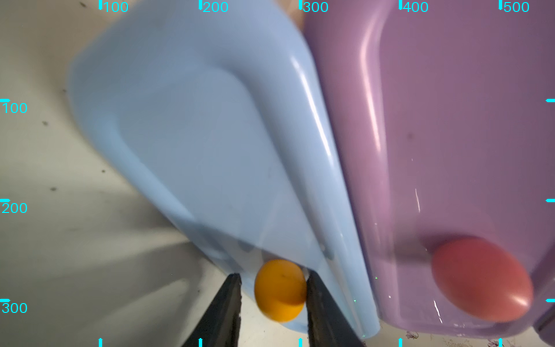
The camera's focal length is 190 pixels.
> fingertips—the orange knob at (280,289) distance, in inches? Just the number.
0.5
